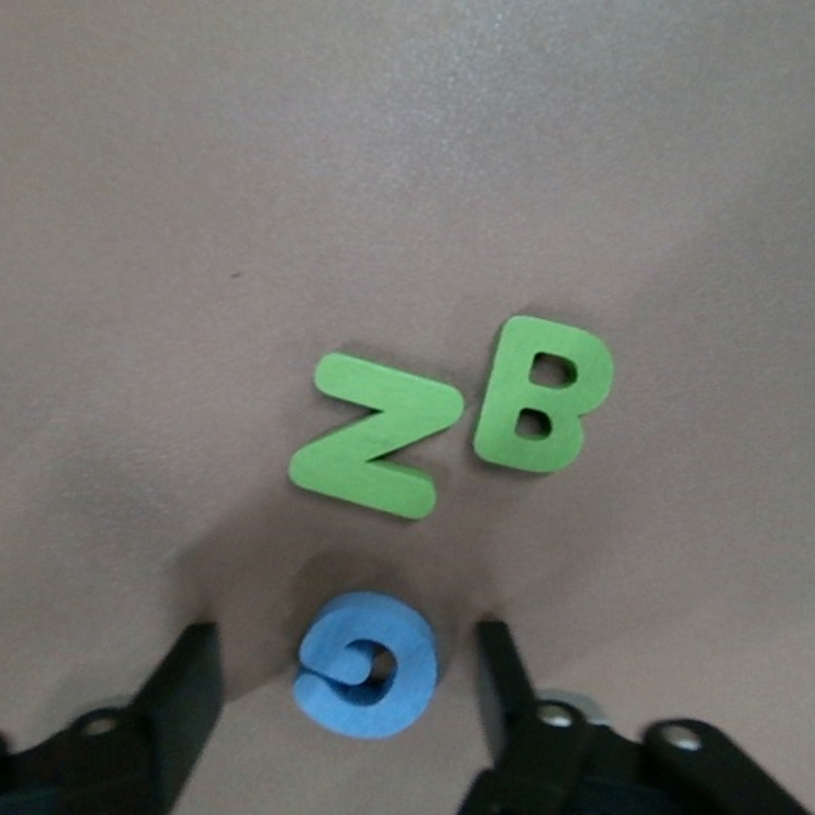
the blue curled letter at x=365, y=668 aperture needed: 3 cm
